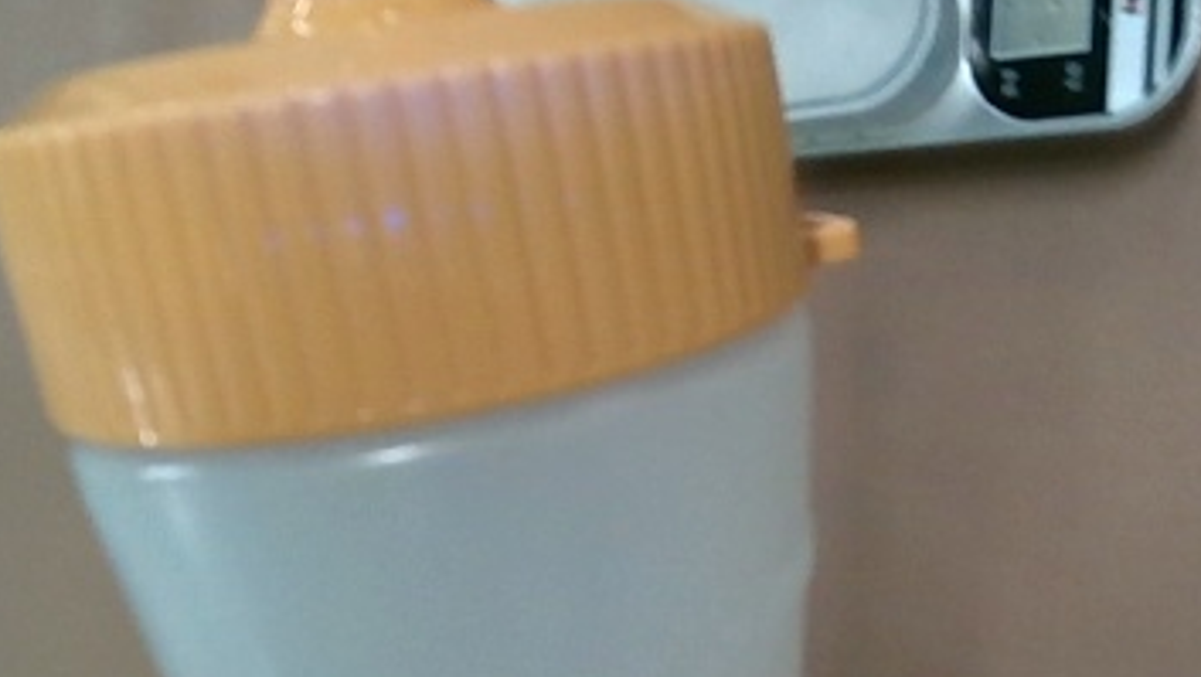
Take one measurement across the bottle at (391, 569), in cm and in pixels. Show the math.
Real size ~ 4.4 cm
Edges: (149, 647), (804, 437)
Apparent size = sqrt((804 - 149)**2 + (647 - 437)**2) = 688 px
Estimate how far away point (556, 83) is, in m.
0.07
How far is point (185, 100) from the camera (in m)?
0.07
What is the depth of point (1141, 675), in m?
0.30
